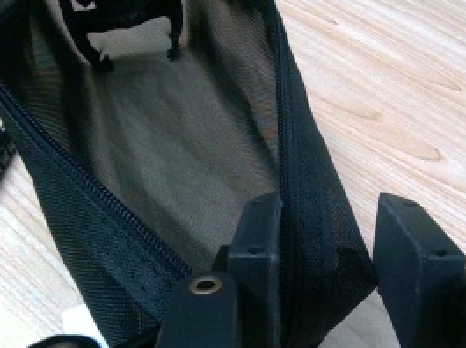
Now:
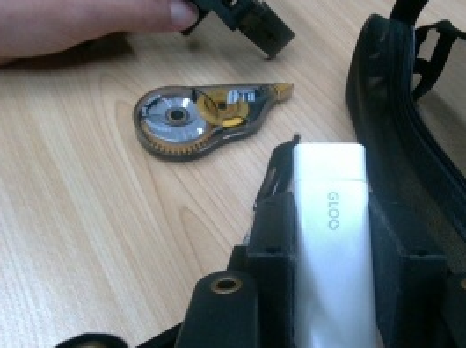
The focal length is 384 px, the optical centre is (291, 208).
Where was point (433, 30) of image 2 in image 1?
out of view
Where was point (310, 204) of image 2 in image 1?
out of view
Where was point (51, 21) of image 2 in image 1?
out of view
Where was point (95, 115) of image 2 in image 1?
out of view
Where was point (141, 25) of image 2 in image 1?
out of view
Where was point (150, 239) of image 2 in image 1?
out of view
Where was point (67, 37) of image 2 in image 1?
out of view
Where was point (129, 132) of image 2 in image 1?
out of view
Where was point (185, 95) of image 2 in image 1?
out of view
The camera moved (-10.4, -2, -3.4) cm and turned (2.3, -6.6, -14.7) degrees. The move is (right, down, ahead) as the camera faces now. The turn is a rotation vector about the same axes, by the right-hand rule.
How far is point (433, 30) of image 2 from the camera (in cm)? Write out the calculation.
In image 1: out of view, so can't triangulate
Depth: about 22.7 cm
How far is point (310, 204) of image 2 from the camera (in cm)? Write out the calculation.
In image 1: out of view, so can't triangulate
Depth: about 10.0 cm
